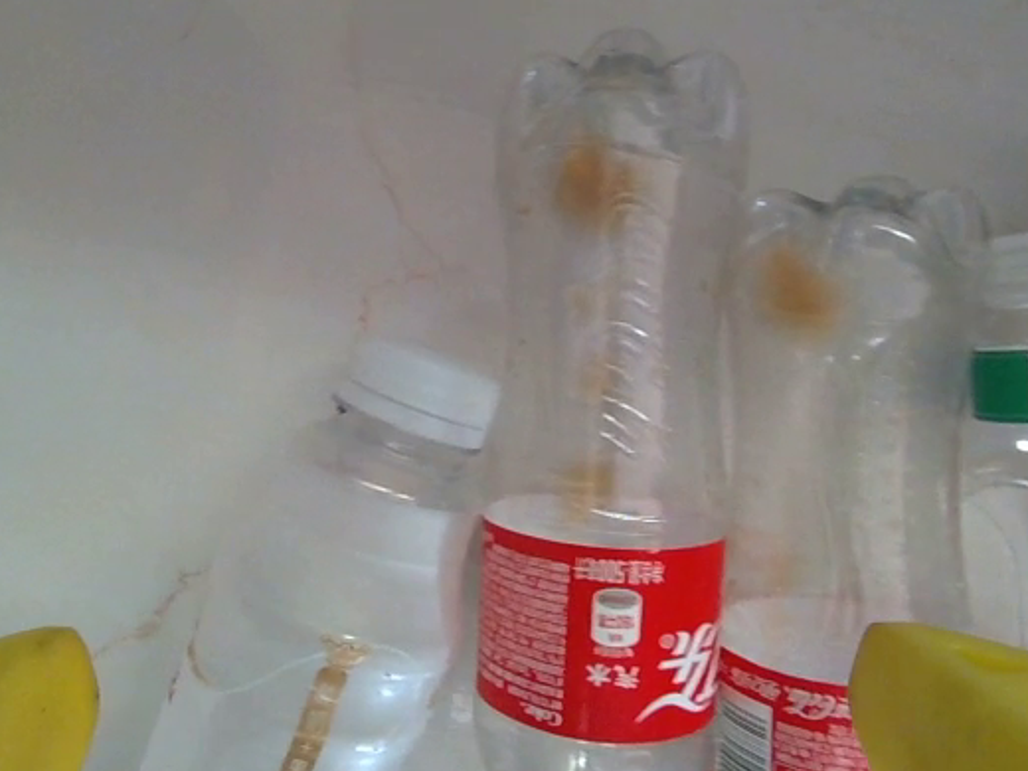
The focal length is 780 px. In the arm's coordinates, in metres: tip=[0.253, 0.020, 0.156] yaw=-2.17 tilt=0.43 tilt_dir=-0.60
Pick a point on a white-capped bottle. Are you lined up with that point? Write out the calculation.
White-capped bottle: pixel (319, 659)
Spot straight below the gripper: (469, 509)
Offset right in the picture ≈ -0.034 m
Offset up in the picture ≈ -0.030 m
Picture right, in the arm's axes = (cos(yaw), sin(yaw)) = (cos(-2.17), sin(-2.17)) = (-0.564, -0.826)
Picture up, in the arm's axes = (-sin(yaw), cos(yaw)) = (0.826, -0.564)
Move = offset right * picture right + offset up * picture up = -0.034 * (-0.564, -0.826) + (-0.030) * (0.826, -0.564) = (-0.006, 0.045) m
New position = tip + move = (0.253, 0.020) + (-0.006, 0.045) = (0.247, 0.065) m
Length of the move = sqrt((-0.006)^2 + 0.045^2) = 0.045 m
Lined up (within 0.02 m)? 0.045 >= 0.02, so no
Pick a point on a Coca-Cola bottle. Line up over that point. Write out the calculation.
Coca-Cola bottle: pixel (621, 141)
Spot straight below the gripper: (469, 509)
Offset right in the picture ≈ 0.037 m
Offset up in the picture ≈ 0.088 m
Picture right, in the arm's axes = (cos(yaw), sin(yaw)) = (cos(-2.17), sin(-2.17)) = (-0.564, -0.826)
Picture up, in the arm's axes = (-sin(yaw), cos(yaw)) = (0.826, -0.564)
Move = offset right * picture right + offset up * picture up = 0.037 * (-0.564, -0.826) + 0.088 * (0.826, -0.564) = (0.052, -0.080) m
New position = tip + move = (0.253, 0.020) + (0.052, -0.080) = (0.305, -0.060) m
Length of the move = sqrt(0.052^2 + (-0.080)^2) = 0.095 m
Lined up before the move (within 0.02 m)? 0.095 >= 0.02, so no
